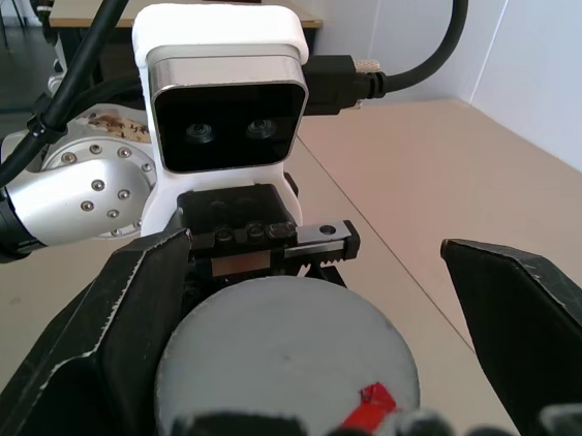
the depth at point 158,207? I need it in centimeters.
around 15.3 centimeters

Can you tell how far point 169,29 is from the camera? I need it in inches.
around 4.0 inches

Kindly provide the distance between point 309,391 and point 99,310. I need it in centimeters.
around 3.7 centimeters

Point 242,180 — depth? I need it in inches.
around 5.8 inches

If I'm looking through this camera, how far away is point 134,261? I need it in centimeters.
around 7.3 centimeters

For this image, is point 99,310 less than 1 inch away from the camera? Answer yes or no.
no

